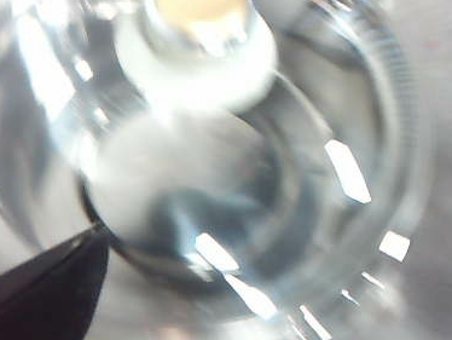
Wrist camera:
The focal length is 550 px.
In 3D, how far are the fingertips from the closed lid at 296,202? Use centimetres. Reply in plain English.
Measured at the fingertips, my distance to the closed lid at 296,202 is 23.7cm.
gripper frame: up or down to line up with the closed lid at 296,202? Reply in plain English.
In the gripper's own frame, pointing straight at the closed lid at 296,202 requires the gripper to move down.
